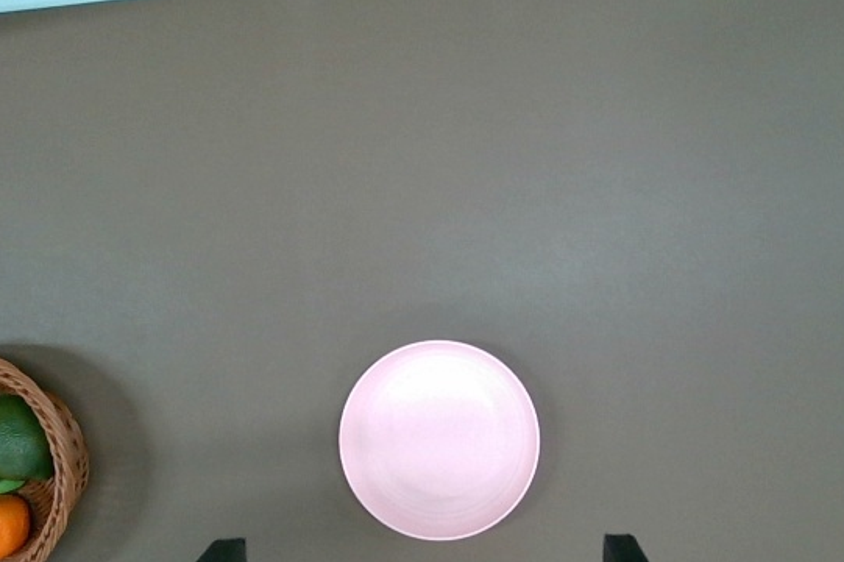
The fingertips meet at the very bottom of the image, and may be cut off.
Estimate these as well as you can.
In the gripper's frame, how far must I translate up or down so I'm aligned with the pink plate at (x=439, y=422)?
Down 8.7 cm.
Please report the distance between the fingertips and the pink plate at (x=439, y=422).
Approx. 44.7 cm.
